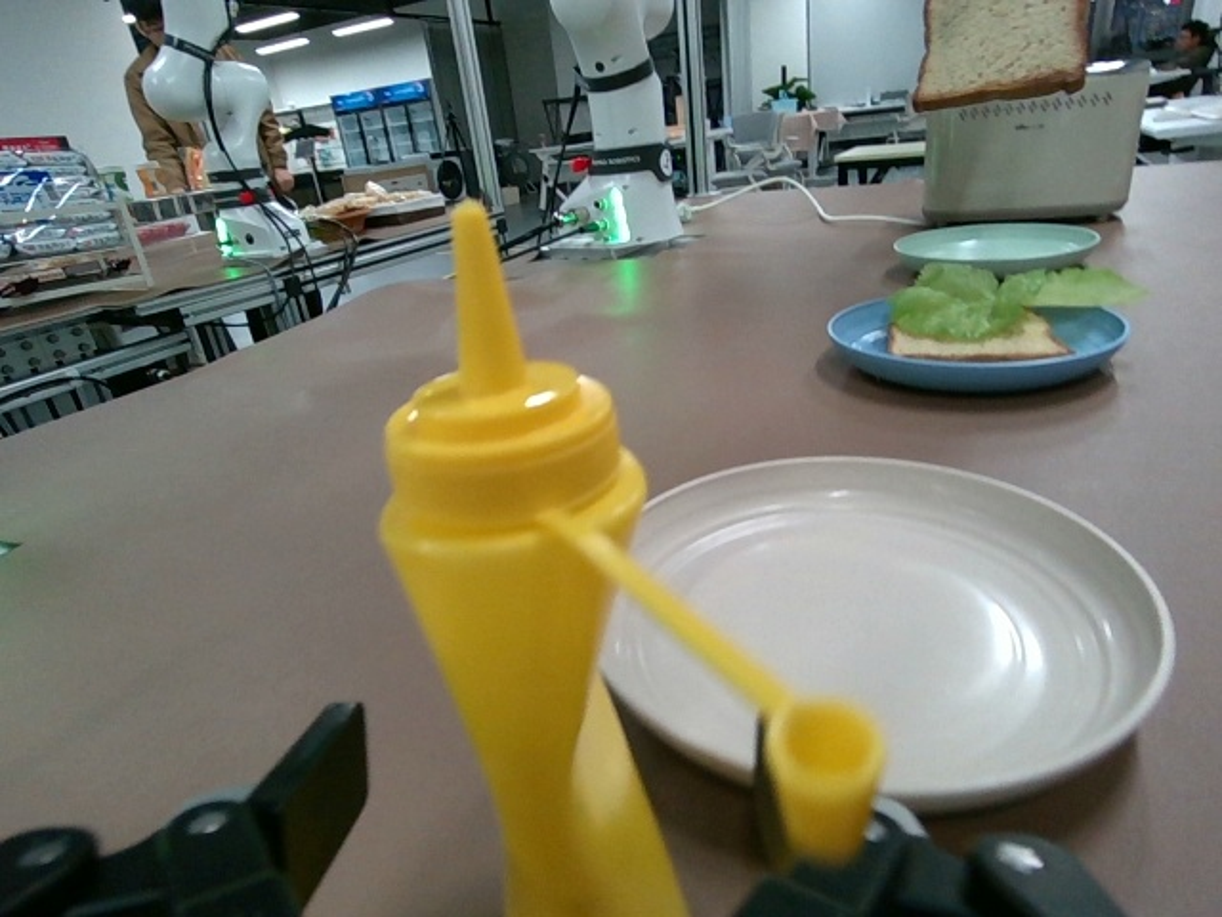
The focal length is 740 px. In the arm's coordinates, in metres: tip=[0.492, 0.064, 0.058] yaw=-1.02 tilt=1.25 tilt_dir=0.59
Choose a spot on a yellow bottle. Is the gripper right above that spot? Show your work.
Yellow bottle: pixel (503, 444)
Spot straight below the gripper: (607, 913)
Gap right in the image ≈ 0.006 m (measured in the arm's xy plane; from this camera angle, the point appears left of the landing spot)
Gap up in the image ≈ -0.032 m (measured in the arm's xy plane; from this camera angle, the point appears above the landing spot)
Image right, in the arm's axes = (cos(yaw), sin(yaw)) = (cos(-1.02), sin(-1.02)) = (0.523, -0.852)
Image up, in the arm's axes = (-sin(yaw), cos(yaw)) = (0.852, 0.523)
Move = gap right × image right + gap up × image up = 0.006 × (0.523, -0.852) + (-0.032) × (0.852, 0.523) = (-0.024, -0.022) m
New position = tip + move = (0.492, 0.064) + (-0.024, -0.022) = (0.468, 0.042) m
Length of the move = √((-0.024)² + (-0.022)²) = 0.033 m
Lined up (within 0.02 m)? 0.033 ≥ 0.02, so no
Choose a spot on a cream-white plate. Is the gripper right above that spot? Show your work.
Cream-white plate: pixel (927, 593)
Spot straight below the gripper: (607, 913)
Gap right in the image ≈ 0.127 m
Gap up in the image ≈ 0.115 m
Image right, in the arm's axes = (cos(yaw), sin(yaw)) = (cos(-1.02), sin(-1.02)) = (0.523, -0.852)
Image up, in the arm's axes = (-sin(yaw), cos(yaw)) = (0.852, 0.523)
Move = gap right × image right + gap up × image up = 0.127 × (0.523, -0.852) + 0.115 × (0.852, 0.523) = (0.164, -0.048) m
New position = tip + move = (0.492, 0.064) + (0.164, -0.048) = (0.656, 0.016) m
Length of the move = √(0.164² + (-0.048)²) = 0.171 m
Lined up (within 0.02 m)? 0.171 ≥ 0.02, so no
